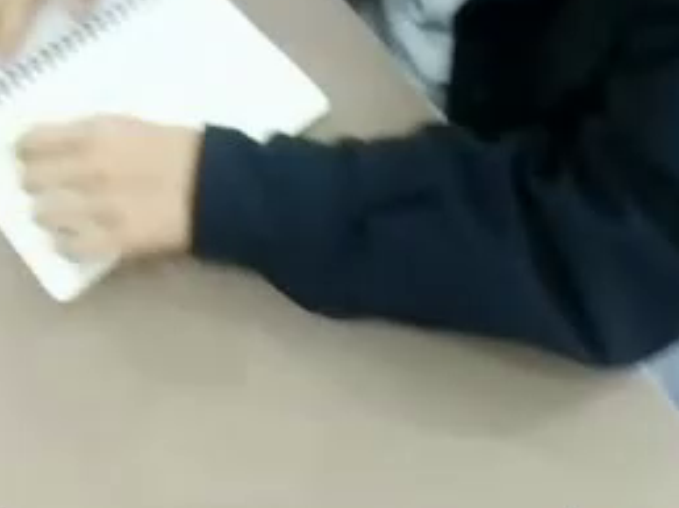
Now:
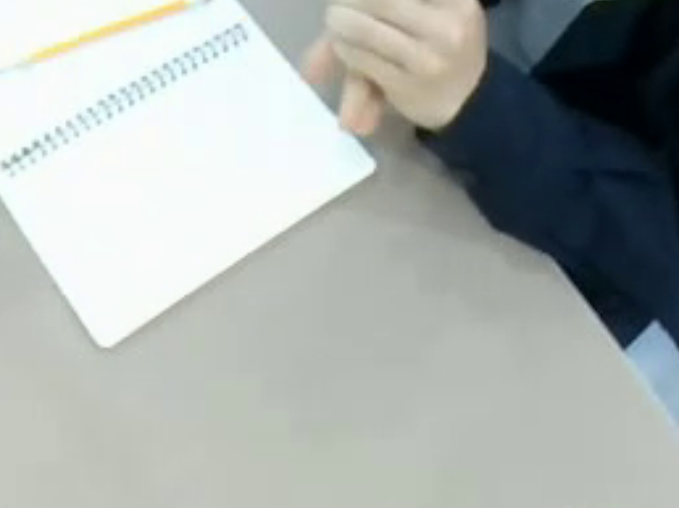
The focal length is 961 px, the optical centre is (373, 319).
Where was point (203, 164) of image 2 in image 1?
[151, 114]
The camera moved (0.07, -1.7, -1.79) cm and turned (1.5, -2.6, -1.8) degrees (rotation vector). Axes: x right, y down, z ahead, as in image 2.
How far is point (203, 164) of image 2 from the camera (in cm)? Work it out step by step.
In image 1: (151, 114)
Lens distortion: too large to triangulate
Depth by eye: about 60.5 cm
